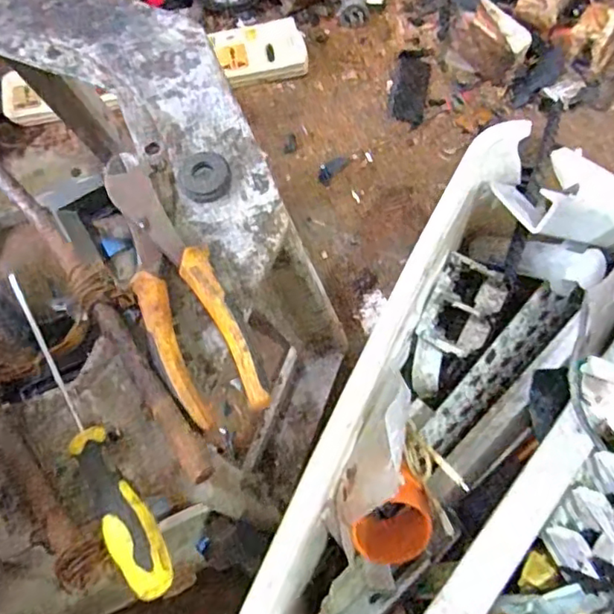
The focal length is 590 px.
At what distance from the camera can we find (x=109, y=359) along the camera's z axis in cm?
33.0

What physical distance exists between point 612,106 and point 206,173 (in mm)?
624

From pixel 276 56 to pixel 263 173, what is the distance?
1.466 ft

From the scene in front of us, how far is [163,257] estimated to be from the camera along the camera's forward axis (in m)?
0.34

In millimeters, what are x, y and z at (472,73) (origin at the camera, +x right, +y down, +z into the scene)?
(223, -316, 766)

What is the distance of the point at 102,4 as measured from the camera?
1.295ft

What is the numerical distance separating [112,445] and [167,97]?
0.717 ft

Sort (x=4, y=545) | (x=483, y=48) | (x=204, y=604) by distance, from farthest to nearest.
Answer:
1. (x=483, y=48)
2. (x=204, y=604)
3. (x=4, y=545)

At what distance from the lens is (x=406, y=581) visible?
17.95 inches

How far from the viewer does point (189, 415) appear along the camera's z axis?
301 millimetres

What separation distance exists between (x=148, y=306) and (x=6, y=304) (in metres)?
0.46

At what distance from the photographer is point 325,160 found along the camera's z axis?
0.76 metres

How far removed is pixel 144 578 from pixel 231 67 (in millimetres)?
629

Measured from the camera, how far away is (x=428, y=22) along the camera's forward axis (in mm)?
806

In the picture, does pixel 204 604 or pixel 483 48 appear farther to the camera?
pixel 483 48

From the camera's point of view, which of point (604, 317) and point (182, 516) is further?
point (182, 516)

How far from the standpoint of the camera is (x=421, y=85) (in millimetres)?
776

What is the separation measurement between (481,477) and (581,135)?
1.560ft

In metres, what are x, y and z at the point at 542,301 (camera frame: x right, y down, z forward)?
(0.209, -0.006, 0.520)

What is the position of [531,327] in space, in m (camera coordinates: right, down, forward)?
(0.201, 0.018, 0.527)

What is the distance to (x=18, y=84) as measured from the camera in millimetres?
766

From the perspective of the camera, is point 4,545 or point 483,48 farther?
point 483,48

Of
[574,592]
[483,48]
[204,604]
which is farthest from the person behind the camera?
[483,48]
